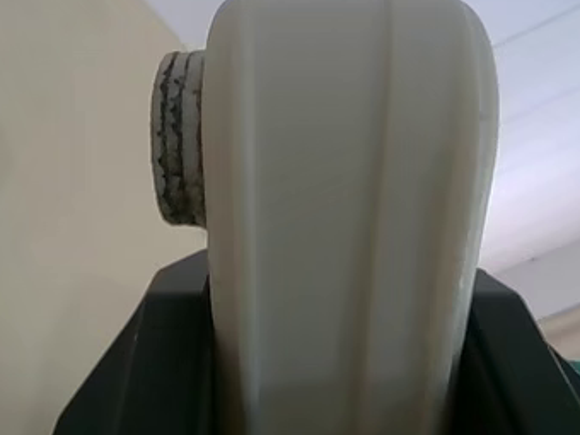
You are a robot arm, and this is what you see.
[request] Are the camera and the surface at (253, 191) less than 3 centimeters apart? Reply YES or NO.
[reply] NO.
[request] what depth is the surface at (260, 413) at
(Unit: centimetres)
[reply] 6.4 centimeters.
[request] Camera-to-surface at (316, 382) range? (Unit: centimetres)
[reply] 6.4 centimeters.
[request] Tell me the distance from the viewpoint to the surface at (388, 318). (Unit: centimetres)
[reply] 6.2 centimeters.
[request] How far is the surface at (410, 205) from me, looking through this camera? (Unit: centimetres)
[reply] 6.1 centimeters.
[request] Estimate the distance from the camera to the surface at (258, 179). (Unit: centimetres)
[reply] 6.0 centimeters.
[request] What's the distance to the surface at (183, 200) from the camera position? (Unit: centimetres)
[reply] 7.4 centimeters.
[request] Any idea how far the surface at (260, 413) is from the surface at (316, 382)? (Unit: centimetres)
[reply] 0.6 centimeters.
